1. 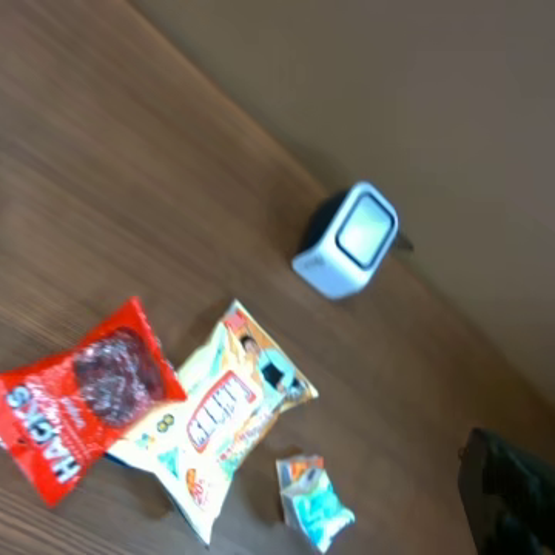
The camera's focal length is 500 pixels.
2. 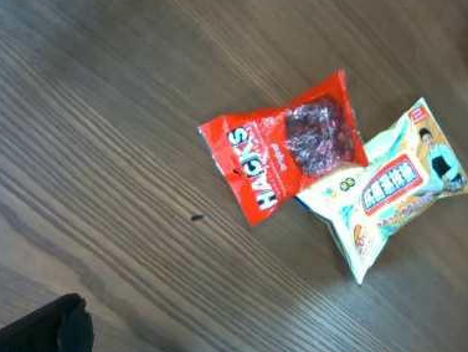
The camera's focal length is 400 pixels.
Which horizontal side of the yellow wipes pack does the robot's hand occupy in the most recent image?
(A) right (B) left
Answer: (B)
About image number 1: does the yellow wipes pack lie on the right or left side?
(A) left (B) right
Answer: (A)
